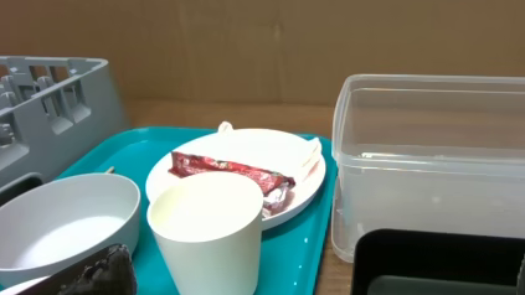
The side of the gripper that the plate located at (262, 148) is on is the left.
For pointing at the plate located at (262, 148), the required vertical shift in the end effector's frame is down.
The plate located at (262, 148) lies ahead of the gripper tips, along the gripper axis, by 35.5 centimetres.
